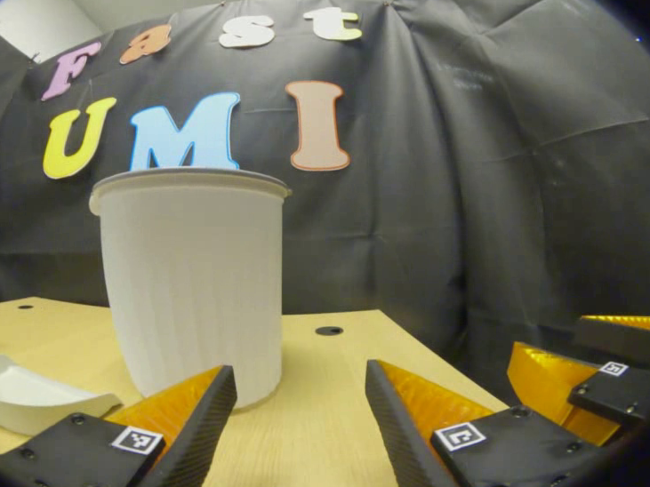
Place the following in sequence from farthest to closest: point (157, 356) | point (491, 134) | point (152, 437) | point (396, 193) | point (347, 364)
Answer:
point (396, 193) → point (491, 134) → point (347, 364) → point (157, 356) → point (152, 437)

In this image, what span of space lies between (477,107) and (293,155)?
0.59 m

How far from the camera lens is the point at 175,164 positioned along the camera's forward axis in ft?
2.52

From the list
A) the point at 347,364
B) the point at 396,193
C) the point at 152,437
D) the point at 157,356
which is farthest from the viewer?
the point at 396,193

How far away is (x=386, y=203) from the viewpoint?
872mm

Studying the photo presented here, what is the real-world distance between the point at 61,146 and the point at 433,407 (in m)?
1.33

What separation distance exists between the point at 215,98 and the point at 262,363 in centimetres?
93.0

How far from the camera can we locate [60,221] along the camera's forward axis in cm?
68.6

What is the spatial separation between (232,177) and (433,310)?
0.78 meters

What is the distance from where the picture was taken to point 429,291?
82.6cm

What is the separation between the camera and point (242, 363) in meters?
0.28

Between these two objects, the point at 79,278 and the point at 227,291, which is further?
the point at 79,278

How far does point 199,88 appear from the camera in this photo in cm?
79.8

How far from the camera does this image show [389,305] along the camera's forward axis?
84.5 centimetres

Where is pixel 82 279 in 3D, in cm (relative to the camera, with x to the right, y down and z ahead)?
(-81.8, 14.6, 69.9)

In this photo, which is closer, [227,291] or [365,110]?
[227,291]

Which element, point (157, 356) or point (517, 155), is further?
point (517, 155)

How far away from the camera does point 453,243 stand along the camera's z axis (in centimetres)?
80.0

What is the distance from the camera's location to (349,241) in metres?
0.85

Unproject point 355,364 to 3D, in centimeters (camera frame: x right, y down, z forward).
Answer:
(5.6, 23.6, 44.7)

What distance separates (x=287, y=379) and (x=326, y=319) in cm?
36.4

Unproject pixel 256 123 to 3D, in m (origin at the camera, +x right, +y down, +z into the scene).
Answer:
(-0.211, -0.439, 0.816)

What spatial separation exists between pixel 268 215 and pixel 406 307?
0.67 m
